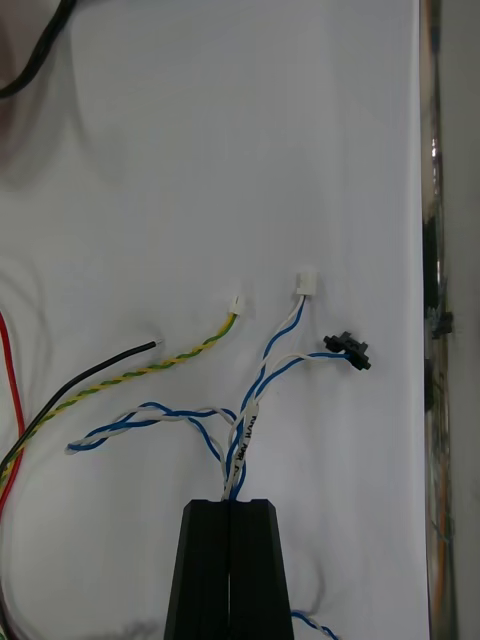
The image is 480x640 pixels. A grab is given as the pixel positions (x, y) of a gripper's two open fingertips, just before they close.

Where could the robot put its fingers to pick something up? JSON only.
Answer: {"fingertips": [[90, 328], [127, 396]]}

